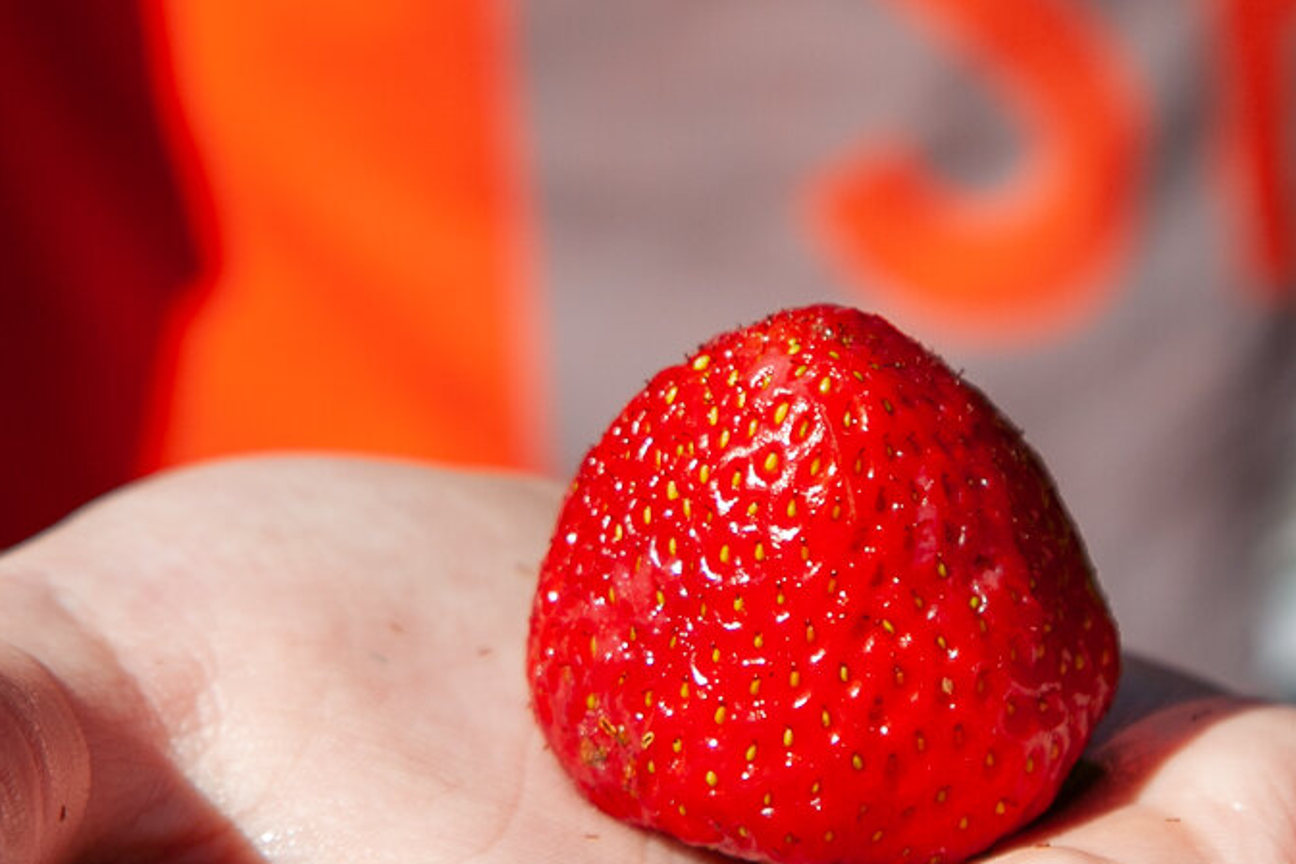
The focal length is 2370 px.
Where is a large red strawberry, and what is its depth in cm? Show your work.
Location: (817, 610)
Endpoints: (576, 476), (1081, 753)
Size in pixels = √((1081 - 576)² + (753 - 476)²) = 576 px
Real size ≈ 4.0 cm
Distance from the camera = focal length × real size / size in pixels = 2370 × 4.0 / 576 = 16.5 cm
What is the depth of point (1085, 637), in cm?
17.3
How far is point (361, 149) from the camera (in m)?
0.240
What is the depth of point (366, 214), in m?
0.240
